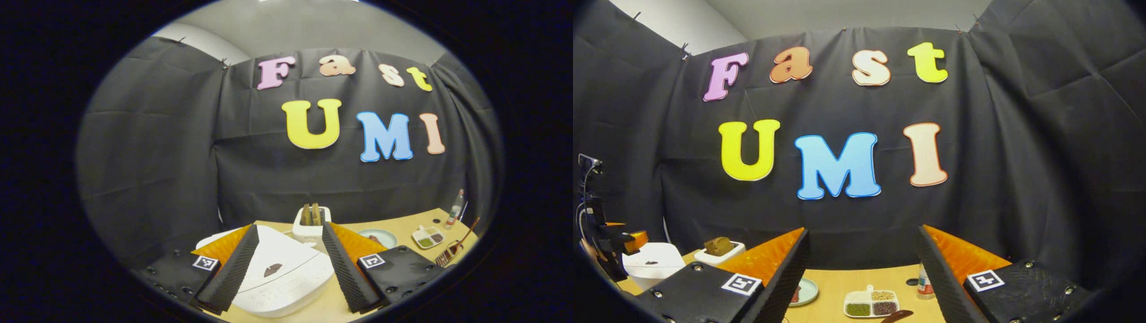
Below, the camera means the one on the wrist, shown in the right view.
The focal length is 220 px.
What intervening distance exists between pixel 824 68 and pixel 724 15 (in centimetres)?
216.5

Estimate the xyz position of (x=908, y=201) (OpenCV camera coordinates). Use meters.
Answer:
(0.197, 0.187, 0.827)

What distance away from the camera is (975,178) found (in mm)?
797

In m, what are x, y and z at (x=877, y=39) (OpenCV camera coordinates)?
(0.095, -0.746, 0.961)

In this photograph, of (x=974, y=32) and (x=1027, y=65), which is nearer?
(x=1027, y=65)

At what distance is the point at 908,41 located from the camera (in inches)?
37.67

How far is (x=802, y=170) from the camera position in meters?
0.853

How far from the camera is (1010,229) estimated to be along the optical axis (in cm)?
63.3

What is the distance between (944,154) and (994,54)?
626mm

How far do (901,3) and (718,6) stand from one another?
2156 mm

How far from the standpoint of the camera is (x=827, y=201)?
2.743 ft

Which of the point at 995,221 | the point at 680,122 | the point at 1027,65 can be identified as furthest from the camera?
the point at 680,122

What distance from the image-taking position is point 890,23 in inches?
79.12

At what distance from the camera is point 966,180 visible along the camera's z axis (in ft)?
2.691

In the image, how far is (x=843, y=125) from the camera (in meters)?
0.880

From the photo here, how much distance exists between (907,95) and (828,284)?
94.4 cm

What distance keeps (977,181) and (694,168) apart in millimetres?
1320

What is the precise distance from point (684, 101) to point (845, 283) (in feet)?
4.215

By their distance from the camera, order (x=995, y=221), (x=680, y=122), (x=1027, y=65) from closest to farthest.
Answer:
(x=1027, y=65) < (x=995, y=221) < (x=680, y=122)

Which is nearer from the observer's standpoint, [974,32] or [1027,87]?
[1027,87]

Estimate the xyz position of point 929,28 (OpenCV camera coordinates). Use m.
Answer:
(0.424, -0.889, 0.975)

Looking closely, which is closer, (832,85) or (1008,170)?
(1008,170)

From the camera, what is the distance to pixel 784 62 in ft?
3.044
